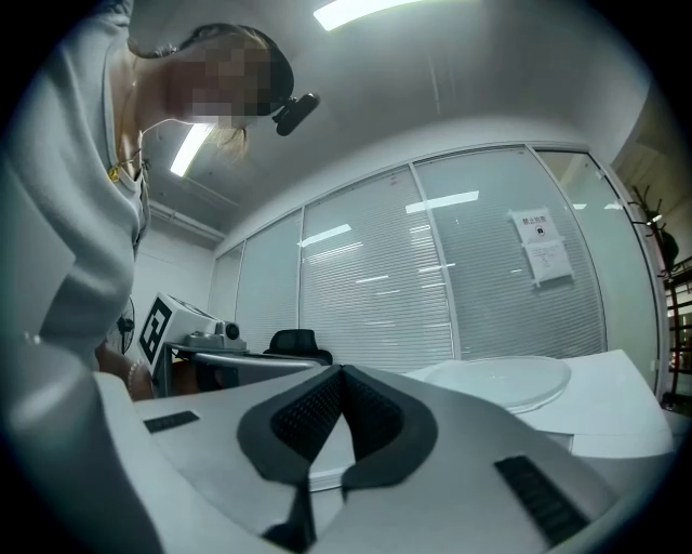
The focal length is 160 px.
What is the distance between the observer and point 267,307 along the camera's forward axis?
1450mm

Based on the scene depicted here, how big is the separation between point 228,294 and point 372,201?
2.068 metres

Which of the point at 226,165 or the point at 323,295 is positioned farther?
the point at 226,165

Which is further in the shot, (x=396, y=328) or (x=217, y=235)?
(x=217, y=235)

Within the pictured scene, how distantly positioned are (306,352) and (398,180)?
1445mm

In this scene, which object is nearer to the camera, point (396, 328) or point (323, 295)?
point (396, 328)

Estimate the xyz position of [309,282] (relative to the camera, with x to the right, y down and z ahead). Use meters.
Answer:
(-0.293, -0.010, 1.286)

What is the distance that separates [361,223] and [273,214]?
1247 millimetres

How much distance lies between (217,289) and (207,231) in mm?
1050

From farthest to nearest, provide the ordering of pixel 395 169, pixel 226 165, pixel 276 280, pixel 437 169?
pixel 226 165
pixel 276 280
pixel 395 169
pixel 437 169

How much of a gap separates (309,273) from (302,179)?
127.1 centimetres

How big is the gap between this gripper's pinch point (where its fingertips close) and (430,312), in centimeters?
88.2

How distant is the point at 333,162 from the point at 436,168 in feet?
3.551

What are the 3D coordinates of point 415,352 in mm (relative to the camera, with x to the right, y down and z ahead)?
(381, 375, 828)

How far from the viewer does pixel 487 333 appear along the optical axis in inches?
26.75

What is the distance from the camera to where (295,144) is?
1862 mm

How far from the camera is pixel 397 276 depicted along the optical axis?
0.981m

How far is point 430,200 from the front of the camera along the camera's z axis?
98.6 centimetres

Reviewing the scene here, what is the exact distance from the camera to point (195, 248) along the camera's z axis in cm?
226.5

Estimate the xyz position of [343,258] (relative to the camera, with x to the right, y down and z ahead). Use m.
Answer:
(-0.024, -0.193, 1.195)

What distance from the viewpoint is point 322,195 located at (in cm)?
146.1

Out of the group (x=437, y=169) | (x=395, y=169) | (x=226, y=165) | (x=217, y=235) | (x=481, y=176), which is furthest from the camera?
(x=217, y=235)

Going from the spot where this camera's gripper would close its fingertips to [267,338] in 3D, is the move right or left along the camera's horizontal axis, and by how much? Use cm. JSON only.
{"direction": "left", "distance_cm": 70.6}

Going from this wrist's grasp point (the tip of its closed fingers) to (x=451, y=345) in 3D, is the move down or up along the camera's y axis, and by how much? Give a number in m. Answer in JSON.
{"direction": "down", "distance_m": 0.272}

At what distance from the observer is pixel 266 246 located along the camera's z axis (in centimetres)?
171.1

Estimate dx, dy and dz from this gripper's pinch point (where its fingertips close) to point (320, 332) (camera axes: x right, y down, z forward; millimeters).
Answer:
(-178, 293, 1027)

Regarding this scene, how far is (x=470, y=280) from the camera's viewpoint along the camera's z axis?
0.779 meters
